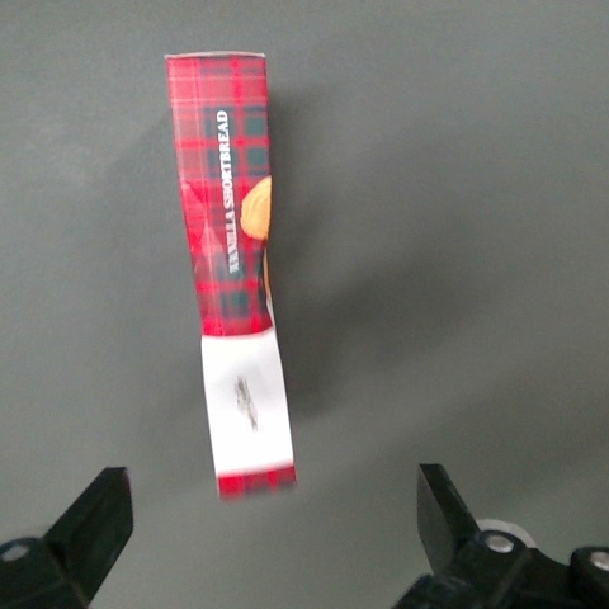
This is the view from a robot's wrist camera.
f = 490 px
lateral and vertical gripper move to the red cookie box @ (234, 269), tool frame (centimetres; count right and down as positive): [-2.1, -6.0]
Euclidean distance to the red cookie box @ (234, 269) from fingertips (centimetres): 9.9
